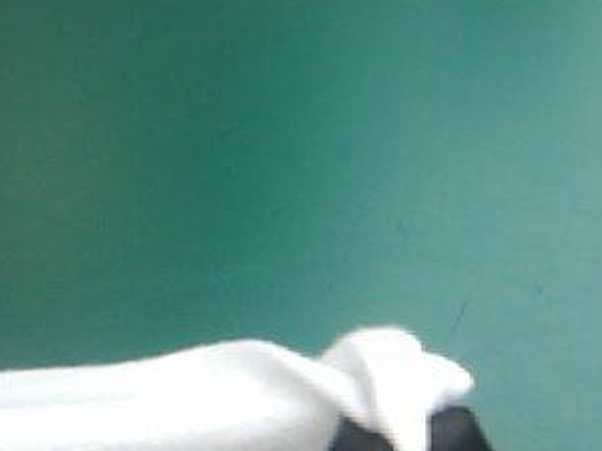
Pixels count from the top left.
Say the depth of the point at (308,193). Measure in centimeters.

approximately 51.6 centimeters

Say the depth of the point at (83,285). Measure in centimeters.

approximately 50.6 centimeters

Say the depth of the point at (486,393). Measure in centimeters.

approximately 44.3 centimeters

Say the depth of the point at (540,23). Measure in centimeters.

approximately 55.0 centimeters

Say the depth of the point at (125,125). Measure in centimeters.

approximately 55.6 centimeters

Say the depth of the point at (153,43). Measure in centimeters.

approximately 58.4 centimeters

